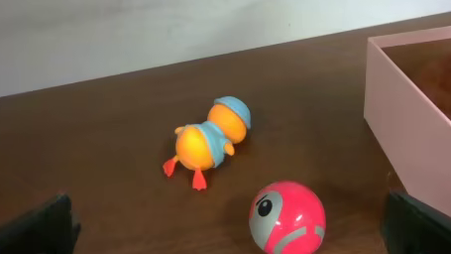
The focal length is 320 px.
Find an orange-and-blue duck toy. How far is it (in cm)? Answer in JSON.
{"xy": [205, 140], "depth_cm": 33.5}
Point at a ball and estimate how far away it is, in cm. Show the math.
Position in the image: (286, 222)
Edges: (250, 221), (324, 221)
Span in the image = 324 - 250 = 74 px
Actual span ≈ 5.4 cm
Distance from the camera = focal length * actual span / span in the image = 320 * 5.4 / 74 = 23.4 cm
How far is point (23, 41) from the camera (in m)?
0.59
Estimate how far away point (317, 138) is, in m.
0.37
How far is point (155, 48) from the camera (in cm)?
61.5
